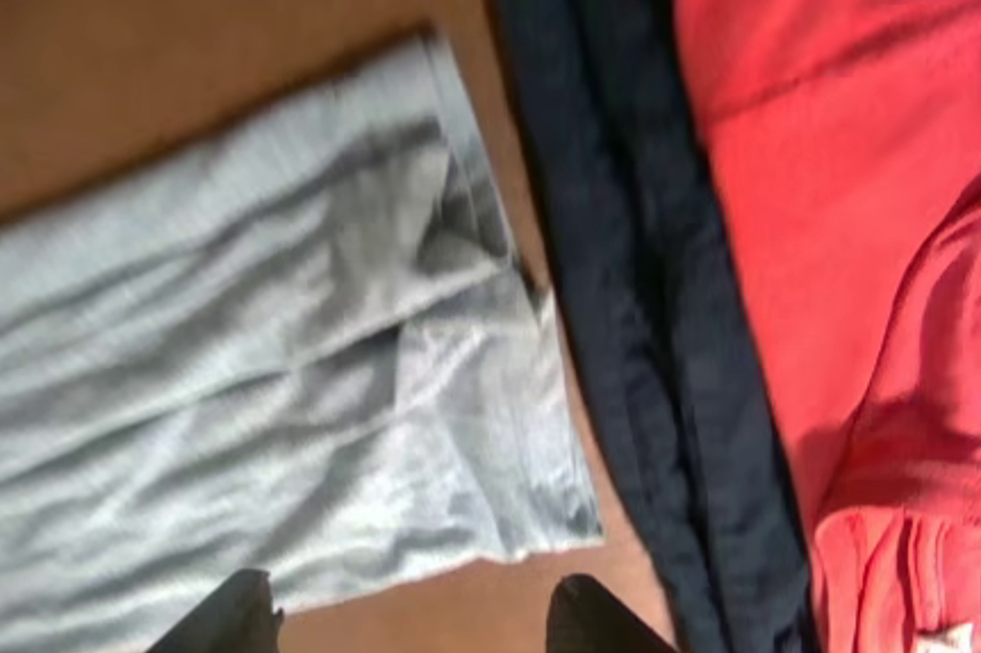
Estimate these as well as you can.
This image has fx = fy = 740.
Distance from the fingertips to the dark navy garment near (672,383): nineteen centimetres.
